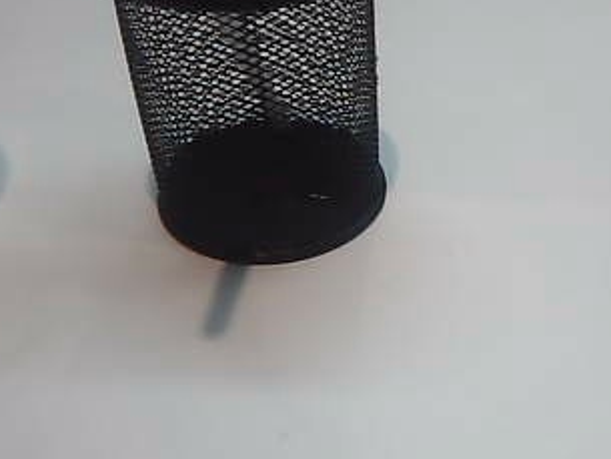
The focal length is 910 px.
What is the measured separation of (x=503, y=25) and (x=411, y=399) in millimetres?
246

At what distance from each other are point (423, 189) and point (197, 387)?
0.390 feet

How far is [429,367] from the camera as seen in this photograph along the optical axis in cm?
27.1

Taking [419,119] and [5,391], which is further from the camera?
[419,119]

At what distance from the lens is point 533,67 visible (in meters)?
0.410

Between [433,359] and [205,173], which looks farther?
[205,173]

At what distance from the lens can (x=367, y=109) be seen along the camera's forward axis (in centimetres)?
31.0

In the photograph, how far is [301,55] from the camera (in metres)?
0.277

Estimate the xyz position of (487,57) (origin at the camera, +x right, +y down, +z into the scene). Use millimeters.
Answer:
(85, -81, 419)

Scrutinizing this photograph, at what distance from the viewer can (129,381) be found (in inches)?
10.92

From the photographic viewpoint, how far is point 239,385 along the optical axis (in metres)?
0.272

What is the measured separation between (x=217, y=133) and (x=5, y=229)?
95mm

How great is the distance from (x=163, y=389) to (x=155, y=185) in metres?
0.104

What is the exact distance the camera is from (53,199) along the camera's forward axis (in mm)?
351

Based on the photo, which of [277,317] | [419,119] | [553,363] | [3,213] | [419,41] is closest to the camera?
[553,363]

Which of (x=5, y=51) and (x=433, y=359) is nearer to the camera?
(x=433, y=359)

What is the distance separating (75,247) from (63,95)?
0.355 ft

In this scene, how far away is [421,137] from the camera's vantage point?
0.370 metres

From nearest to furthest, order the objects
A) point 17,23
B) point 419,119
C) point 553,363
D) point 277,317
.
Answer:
point 553,363, point 277,317, point 419,119, point 17,23

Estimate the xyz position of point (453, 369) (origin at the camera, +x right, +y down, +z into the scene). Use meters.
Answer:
(0.044, 0.042, 0.270)

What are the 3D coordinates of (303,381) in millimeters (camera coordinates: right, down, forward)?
(0, 45, 271)

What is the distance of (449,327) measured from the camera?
0.284 meters

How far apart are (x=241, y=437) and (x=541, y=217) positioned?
0.450ft
